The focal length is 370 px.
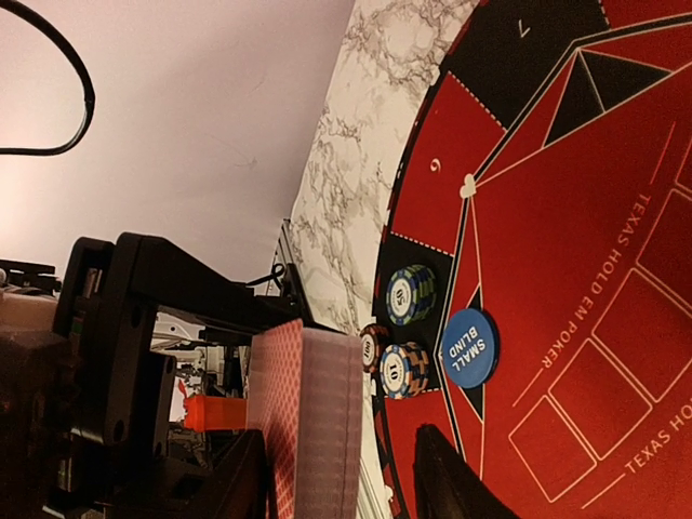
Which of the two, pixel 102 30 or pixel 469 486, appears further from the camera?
pixel 102 30

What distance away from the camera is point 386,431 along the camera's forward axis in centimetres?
28.7

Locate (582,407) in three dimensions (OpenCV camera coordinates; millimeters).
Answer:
(111, 68, 135)

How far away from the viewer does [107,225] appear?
62.8cm

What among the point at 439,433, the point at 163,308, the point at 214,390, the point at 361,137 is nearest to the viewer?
the point at 439,433

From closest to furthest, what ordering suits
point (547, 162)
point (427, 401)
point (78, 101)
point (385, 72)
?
point (547, 162) < point (427, 401) < point (385, 72) < point (78, 101)

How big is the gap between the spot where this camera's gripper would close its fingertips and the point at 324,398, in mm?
26

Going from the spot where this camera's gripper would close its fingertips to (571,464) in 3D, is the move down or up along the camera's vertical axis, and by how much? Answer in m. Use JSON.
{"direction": "down", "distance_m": 0.045}

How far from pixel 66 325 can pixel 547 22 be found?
0.27 metres

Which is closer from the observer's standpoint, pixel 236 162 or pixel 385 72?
pixel 385 72

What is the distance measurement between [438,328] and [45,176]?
700 millimetres

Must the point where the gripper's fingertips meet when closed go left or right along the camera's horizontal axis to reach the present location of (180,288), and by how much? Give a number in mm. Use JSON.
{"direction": "left", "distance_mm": 52}

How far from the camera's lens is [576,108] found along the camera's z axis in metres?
0.15

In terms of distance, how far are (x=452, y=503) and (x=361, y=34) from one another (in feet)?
1.65

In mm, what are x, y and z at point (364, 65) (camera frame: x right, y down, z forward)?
(34, -231, 410)

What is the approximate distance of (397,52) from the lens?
337 millimetres

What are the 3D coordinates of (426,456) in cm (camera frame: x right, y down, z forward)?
(2.2, 4.9, 8.0)

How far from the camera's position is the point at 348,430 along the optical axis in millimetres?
78

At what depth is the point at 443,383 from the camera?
0.23m

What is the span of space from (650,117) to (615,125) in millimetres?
19

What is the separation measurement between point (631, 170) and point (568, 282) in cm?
6.1

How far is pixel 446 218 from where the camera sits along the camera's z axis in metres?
0.25

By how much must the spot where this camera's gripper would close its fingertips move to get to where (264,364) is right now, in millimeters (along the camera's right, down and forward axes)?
(-25, -16, 24)

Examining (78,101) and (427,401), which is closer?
(427,401)

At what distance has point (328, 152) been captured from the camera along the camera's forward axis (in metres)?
0.50

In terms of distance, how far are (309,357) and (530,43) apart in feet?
0.71

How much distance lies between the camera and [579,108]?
0.15 m
